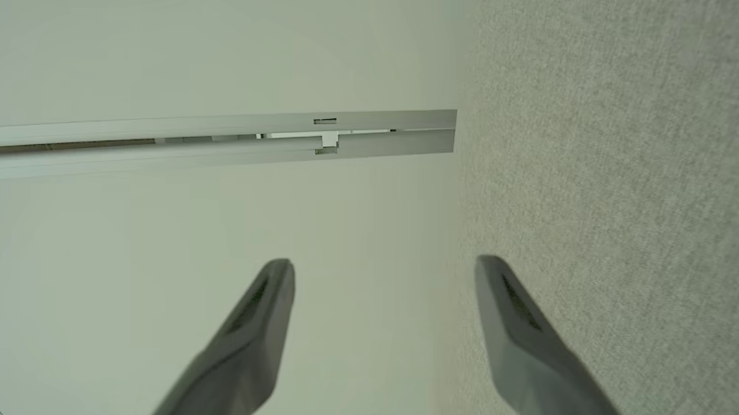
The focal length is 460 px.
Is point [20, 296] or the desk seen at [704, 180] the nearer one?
The desk seen at [704, 180]
